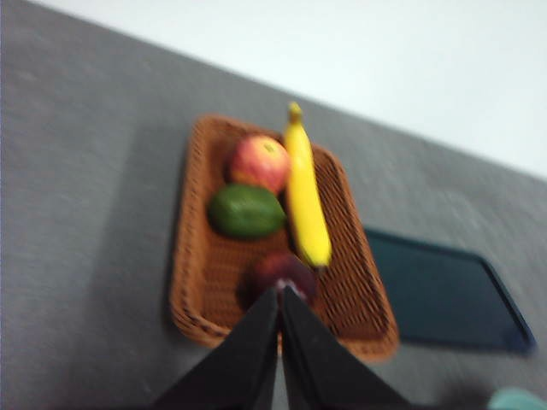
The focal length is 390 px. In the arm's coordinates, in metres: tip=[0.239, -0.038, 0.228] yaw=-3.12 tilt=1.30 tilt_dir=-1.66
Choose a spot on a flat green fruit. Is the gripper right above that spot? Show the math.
Flat green fruit: pixel (246, 210)
Spot straight below the gripper: below the image
Offset right in the image ~ 0.019 m
Offset up in the image ~ 0.219 m
Image right, in the arm's axes = (cos(yaw), sin(yaw)) = (cos(-3.12), sin(-3.12)) = (-1.000, -0.022)
Image up, in the arm's axes = (-sin(yaw), cos(yaw)) = (0.022, -1.000)
Move = offset right * image right + offset up * image up = 0.019 * (-1.000, -0.022) + 0.219 * (0.022, -1.000) = (-0.014, -0.219) m
Target = tip + move = (0.239, -0.038) + (-0.014, -0.219) = (0.225, -0.257) m
Distance to move = sqrt((-0.014)**2 + (-0.219)**2) = 0.219 m
Lined up (within 0.02 m)? 0.219 >= 0.02, so no
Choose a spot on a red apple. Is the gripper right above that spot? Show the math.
Red apple: pixel (259, 162)
Spot straight below the gripper: below the image
Offset right in the image ~ 0.023 m
Offset up in the image ~ 0.282 m
Image right, in the arm's axes = (cos(yaw), sin(yaw)) = (cos(-3.12), sin(-3.12)) = (-1.000, -0.022)
Image up, in the arm's axes = (-sin(yaw), cos(yaw)) = (0.022, -1.000)
Move = offset right * image right + offset up * image up = 0.023 * (-1.000, -0.022) + 0.282 * (0.022, -1.000) = (-0.017, -0.283) m
Target = tip + move = (0.239, -0.038) + (-0.017, -0.283) = (0.222, -0.321) m
Distance to move = sqrt((-0.017)**2 + (-0.283)**2) = 0.284 m
Lined up (within 0.02 m)? 0.284 >= 0.02, so no
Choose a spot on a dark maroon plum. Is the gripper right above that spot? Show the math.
Dark maroon plum: pixel (285, 273)
Spot straight below the gripper: below the image
Offset right in the image ~ 0.059 m
Offset up in the image ~ 0.150 m
Image right, in the arm's axes = (cos(yaw), sin(yaw)) = (cos(-3.12), sin(-3.12)) = (-1.000, -0.022)
Image up, in the arm's axes = (-sin(yaw), cos(yaw)) = (0.022, -1.000)
Move = offset right * image right + offset up * image up = 0.059 * (-1.000, -0.022) + 0.150 * (0.022, -1.000) = (-0.056, -0.151) m
Target = tip + move = (0.239, -0.038) + (-0.056, -0.151) = (0.183, -0.189) m
Distance to move = sqrt((-0.056)**2 + (-0.151)**2) = 0.161 m
Lined up (within 0.02 m)? 0.161 >= 0.02, so no
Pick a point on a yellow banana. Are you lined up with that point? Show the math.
Yellow banana: pixel (307, 196)
Spot straight below the gripper: below the image
Offset right in the image ~ 0.088 m
Offset up in the image ~ 0.279 m
Image right, in the arm's axes = (cos(yaw), sin(yaw)) = (cos(-3.12), sin(-3.12)) = (-1.000, -0.022)
Image up, in the arm's axes = (-sin(yaw), cos(yaw)) = (0.022, -1.000)
Move = offset right * image right + offset up * image up = 0.088 * (-1.000, -0.022) + 0.279 * (0.022, -1.000) = (-0.082, -0.281) m
Target = tip + move = (0.239, -0.038) + (-0.082, -0.281) = (0.157, -0.319) m
Distance to move = sqrt((-0.082)**2 + (-0.281)**2) = 0.293 m
Lined up (within 0.02 m)? 0.293 >= 0.02, so no
